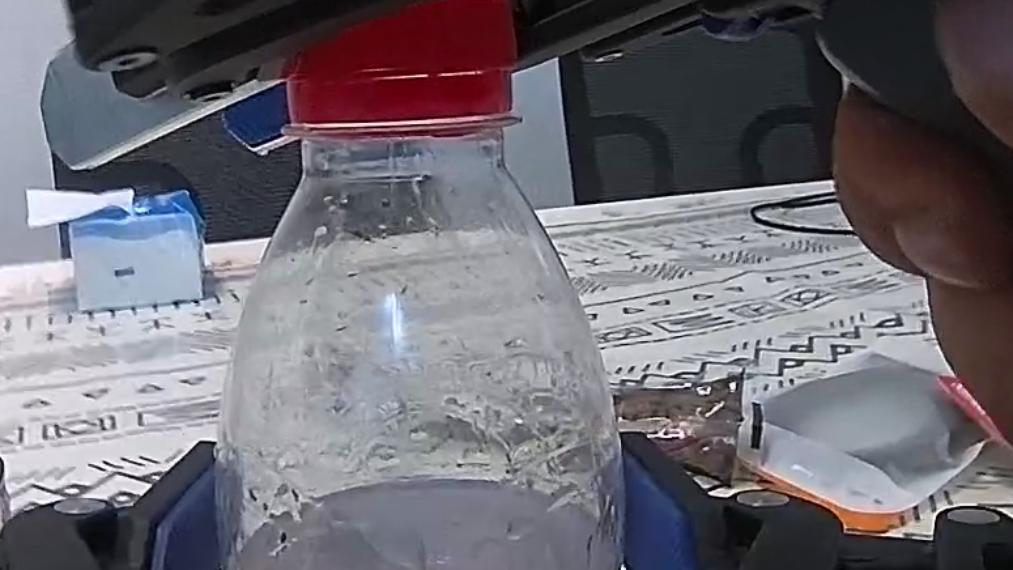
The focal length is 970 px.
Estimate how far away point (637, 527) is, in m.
0.12
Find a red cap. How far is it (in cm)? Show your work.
Position in the image: (431, 64)
Edge pixels: (287, 79), (515, 51)
Size in the image = sqrt((515 - 287)^2 + (79 - 51)^2) = 230 px
Physical size: about 2.7 cm
Depth = focal length * physical size / size in the image = 970 * 2.7 / 230 = 11.4 cm
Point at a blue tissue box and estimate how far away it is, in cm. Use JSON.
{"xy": [141, 252], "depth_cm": 76.6}
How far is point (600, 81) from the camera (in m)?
1.39
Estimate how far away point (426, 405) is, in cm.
11.0
